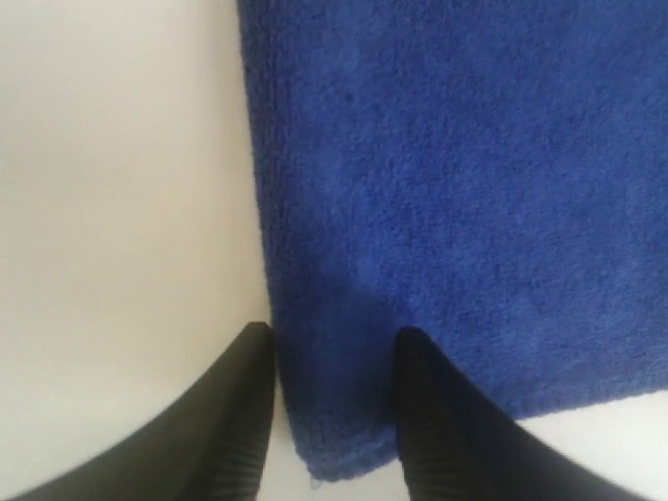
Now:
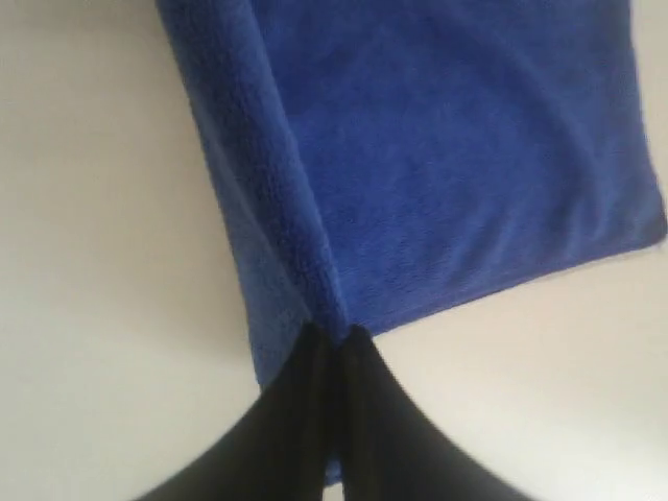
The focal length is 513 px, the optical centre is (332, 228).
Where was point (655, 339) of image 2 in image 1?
out of view
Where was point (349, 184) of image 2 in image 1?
[467, 106]
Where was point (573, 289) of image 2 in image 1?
out of view
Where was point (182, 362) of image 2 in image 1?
[157, 390]
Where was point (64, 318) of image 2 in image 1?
out of view
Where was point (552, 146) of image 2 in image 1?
out of view
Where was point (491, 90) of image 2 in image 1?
out of view
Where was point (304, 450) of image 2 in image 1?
on the gripper
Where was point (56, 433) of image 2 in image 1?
out of view
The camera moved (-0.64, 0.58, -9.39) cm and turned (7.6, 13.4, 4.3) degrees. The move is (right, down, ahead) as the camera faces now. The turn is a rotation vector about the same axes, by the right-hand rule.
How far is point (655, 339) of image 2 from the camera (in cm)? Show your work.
Same point in image 1: out of view, so can't triangulate
Depth ≈ 31.8 cm
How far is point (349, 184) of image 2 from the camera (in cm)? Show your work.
Same point in image 1: (467, 106)
Lens distortion: small
With the camera's turn undone = (467, 106) rotated by (-7.6, -13.4, -4.3) degrees = (336, 174)
Disparity in x = 336 - 349 = -13 px
Pixels from centre = 336 - 332 = 4 px
Depth = (focal length · move right - pixels from centre · move ahead) / disparity = (513 · (-0.64) - 4 · (-9.39)) / (-13) = (-328.32 - (-37.56)) / (-13) = -290.76 / (-13) = 22.4 cm
